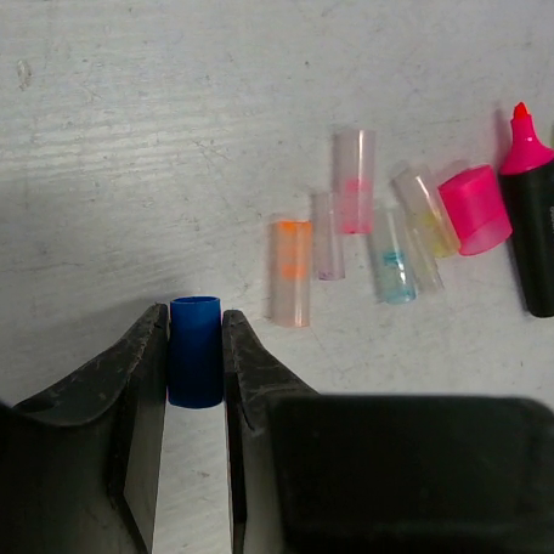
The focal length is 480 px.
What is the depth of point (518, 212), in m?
0.210
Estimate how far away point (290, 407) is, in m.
0.034
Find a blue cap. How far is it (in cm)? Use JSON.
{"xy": [201, 395], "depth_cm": 8.1}
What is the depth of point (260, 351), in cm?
10.5
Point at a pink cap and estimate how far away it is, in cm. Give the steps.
Position in the image: (470, 194)
Opposite edges: (463, 171), (489, 248)
Apparent size = √((489 − 463)² + (248 − 171)²) = 81 px
Actual size ≈ 3.4 cm
Depth = focal length × actual size ÷ apparent size = 480 × 3.4 ÷ 81 = 20.1 cm
